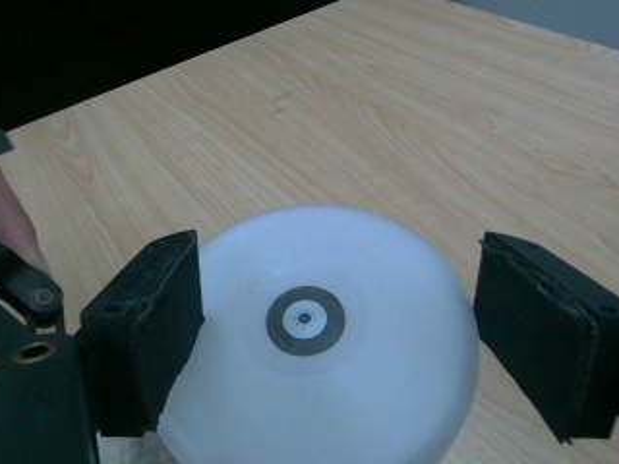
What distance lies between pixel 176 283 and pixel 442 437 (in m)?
0.062

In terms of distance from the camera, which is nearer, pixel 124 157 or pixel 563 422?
pixel 563 422

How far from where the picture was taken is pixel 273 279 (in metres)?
0.112

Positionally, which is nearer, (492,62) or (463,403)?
(463,403)

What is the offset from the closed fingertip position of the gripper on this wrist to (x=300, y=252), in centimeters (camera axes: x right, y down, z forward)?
(-0.9, -0.1, 0.4)

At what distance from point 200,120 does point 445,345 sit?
0.348 m

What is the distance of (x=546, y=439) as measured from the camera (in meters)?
0.188

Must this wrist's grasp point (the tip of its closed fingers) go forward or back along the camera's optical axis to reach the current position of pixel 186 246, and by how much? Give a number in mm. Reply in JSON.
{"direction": "back", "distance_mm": 27}

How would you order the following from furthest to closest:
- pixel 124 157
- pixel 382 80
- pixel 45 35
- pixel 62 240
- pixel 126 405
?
pixel 45 35
pixel 382 80
pixel 124 157
pixel 62 240
pixel 126 405

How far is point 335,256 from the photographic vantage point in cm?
11.5

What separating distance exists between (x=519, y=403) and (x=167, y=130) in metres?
0.344

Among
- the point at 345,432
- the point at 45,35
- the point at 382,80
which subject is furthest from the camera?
the point at 45,35

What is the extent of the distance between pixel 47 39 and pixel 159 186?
418mm

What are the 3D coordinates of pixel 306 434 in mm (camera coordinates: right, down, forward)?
(-1, 42, 88)

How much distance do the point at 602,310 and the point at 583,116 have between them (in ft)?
1.142

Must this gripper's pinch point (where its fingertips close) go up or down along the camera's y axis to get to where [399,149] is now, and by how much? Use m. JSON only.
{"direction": "up", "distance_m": 0.072}

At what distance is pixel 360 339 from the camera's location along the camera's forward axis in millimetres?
100

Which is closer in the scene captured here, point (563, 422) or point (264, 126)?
point (563, 422)

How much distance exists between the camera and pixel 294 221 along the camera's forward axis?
0.407 ft

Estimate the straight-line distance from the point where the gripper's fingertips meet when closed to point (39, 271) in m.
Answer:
0.089

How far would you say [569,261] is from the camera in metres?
0.250

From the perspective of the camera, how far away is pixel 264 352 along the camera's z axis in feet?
0.325

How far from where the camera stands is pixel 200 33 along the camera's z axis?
0.690m

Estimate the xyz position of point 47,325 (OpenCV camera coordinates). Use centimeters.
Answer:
(-7.8, 2.8, 12.3)

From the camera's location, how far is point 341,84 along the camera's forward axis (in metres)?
0.413

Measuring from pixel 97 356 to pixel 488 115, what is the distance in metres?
0.365

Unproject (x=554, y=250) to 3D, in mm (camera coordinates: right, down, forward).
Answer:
(149, 11, 257)
